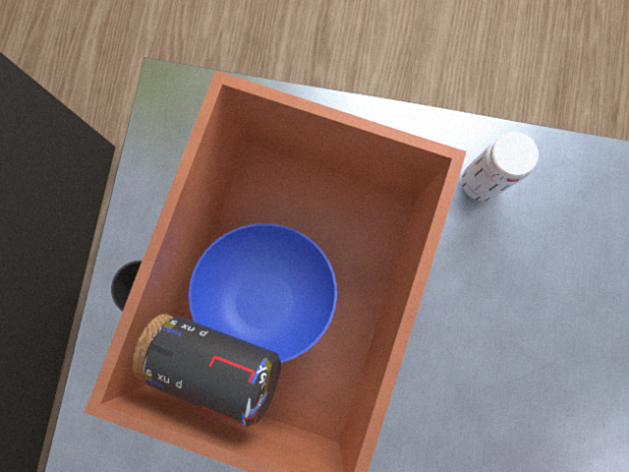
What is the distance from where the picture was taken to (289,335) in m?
0.705

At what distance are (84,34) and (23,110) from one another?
2.034ft

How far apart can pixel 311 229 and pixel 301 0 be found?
1042mm

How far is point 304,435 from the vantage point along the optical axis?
74.2 centimetres

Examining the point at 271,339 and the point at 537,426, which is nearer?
the point at 271,339

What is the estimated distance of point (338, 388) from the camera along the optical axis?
77.9 cm

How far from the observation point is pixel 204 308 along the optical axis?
69.8 centimetres

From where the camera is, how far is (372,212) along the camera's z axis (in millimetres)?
815

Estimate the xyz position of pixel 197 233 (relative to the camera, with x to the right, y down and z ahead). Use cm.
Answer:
(-15.7, -0.3, 72.0)

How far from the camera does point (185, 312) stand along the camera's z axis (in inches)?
31.33

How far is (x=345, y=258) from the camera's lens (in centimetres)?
80.6

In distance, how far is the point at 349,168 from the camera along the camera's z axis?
0.780 meters

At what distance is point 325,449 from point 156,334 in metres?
0.276

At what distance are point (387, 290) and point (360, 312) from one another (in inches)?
2.03

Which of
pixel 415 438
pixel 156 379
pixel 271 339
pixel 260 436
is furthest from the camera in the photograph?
pixel 415 438

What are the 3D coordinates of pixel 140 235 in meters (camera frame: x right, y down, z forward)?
(-0.263, -0.001, 0.815)

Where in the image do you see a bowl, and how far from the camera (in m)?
(265, 288), 0.735 m

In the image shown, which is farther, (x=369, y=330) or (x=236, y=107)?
(x=369, y=330)
